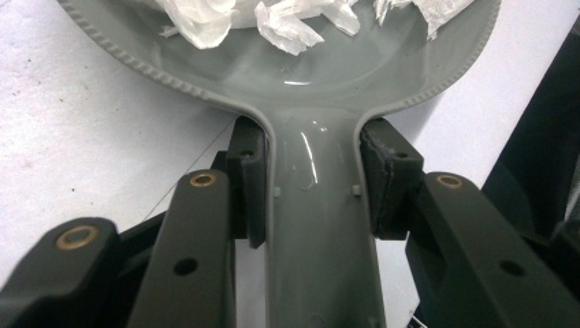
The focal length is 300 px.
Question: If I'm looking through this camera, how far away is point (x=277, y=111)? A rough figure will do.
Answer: 10 centimetres

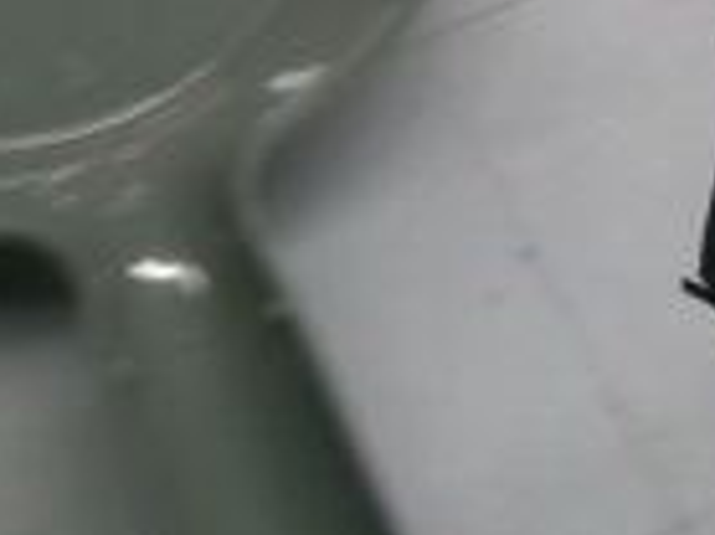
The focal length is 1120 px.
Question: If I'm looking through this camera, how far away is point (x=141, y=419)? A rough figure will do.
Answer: 17 centimetres

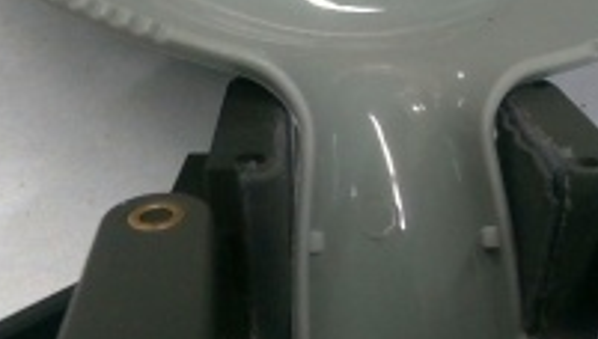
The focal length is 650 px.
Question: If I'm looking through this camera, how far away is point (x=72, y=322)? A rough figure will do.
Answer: 6 centimetres

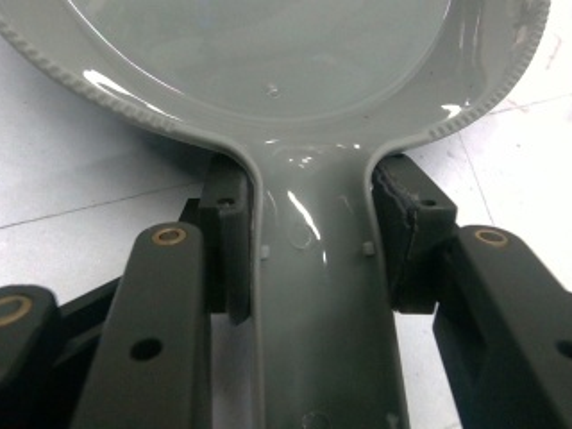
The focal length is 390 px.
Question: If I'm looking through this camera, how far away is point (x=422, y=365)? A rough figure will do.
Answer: 12 centimetres

